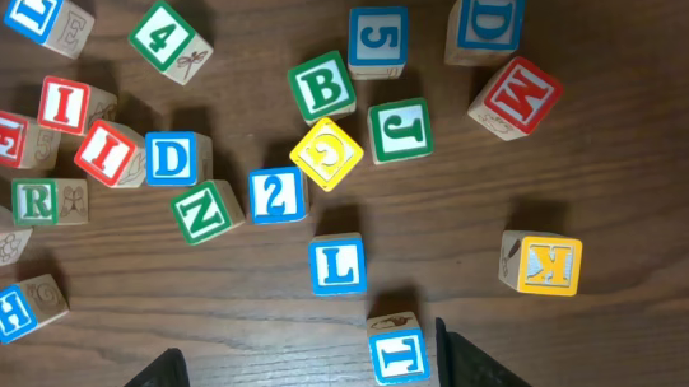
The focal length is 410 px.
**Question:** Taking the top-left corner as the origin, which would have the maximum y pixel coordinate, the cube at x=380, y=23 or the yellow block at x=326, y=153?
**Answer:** the yellow block

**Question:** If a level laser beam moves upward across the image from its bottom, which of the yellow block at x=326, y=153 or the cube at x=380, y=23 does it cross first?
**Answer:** the yellow block

